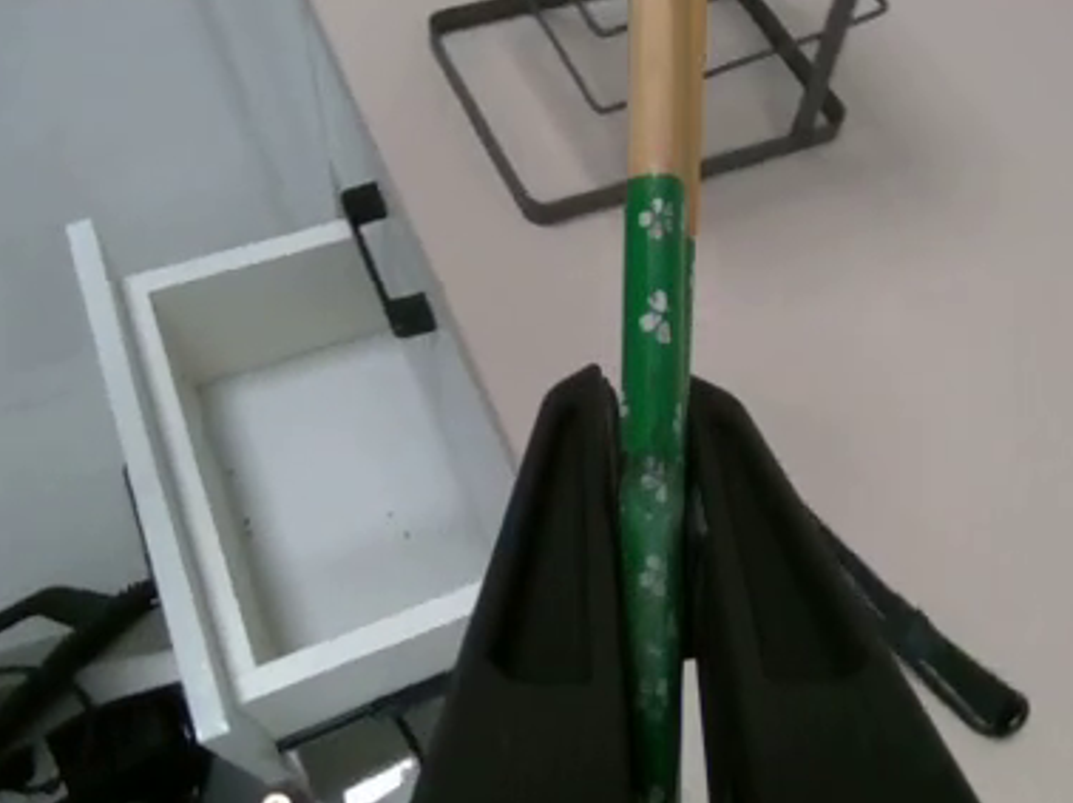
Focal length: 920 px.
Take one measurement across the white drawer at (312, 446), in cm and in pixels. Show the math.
Actual size ≈ 33.2 cm
Edges: (259, 243), (378, 696)
Size in pixels = √((378 - 259)² + (696 - 243)²) = 468 px
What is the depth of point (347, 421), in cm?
75.3
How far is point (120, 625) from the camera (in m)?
0.80
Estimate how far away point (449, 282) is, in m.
0.34
